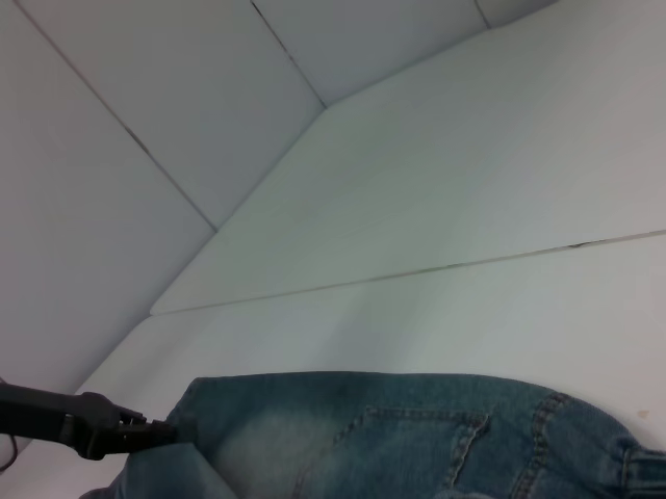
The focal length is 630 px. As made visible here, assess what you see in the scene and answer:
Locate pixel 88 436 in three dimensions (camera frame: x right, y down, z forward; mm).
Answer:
(-199, 148, 508)

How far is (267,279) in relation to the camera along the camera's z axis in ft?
2.55

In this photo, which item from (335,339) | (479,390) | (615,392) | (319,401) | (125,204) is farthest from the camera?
(125,204)

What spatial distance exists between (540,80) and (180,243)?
588mm

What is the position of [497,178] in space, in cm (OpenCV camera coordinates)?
(15.5, -7.0, 61.5)

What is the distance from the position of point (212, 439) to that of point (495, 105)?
49.2cm

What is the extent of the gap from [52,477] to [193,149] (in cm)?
53.2

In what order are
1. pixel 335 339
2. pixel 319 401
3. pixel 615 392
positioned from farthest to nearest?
1. pixel 335 339
2. pixel 319 401
3. pixel 615 392

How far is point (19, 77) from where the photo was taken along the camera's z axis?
86.0cm

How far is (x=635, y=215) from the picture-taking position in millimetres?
450

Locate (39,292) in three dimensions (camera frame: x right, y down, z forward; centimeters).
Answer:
(-40.7, 5.7, 86.4)

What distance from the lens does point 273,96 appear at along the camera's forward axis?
1149 mm

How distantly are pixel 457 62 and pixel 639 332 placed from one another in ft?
2.25

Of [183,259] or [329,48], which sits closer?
[183,259]

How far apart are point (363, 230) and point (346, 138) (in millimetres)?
358

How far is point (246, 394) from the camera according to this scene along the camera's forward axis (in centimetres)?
57.9

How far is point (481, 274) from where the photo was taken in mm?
508

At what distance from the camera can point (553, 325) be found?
16.37 inches

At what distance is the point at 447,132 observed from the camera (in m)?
0.78

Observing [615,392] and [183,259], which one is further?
[183,259]

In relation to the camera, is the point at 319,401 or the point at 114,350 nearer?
the point at 319,401

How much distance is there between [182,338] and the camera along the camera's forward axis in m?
0.80

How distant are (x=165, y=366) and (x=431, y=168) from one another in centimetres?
39.5
